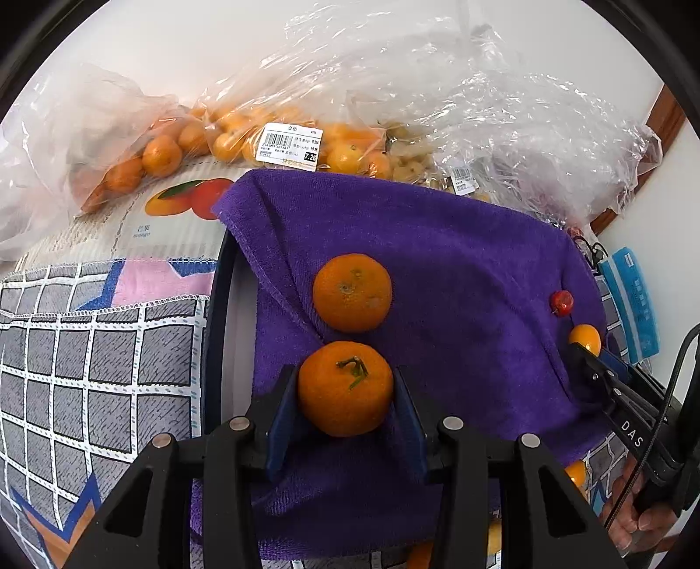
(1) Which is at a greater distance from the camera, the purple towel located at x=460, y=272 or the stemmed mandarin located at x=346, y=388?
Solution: The purple towel
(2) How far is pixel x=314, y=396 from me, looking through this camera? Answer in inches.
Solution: Approximately 4.0 in
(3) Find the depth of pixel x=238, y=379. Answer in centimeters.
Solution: Approximately 11.7 cm
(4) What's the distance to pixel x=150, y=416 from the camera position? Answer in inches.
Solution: Approximately 4.0 in
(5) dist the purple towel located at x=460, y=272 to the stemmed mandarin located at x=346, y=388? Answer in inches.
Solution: Approximately 5.3 in
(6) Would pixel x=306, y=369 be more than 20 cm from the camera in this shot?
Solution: Nope
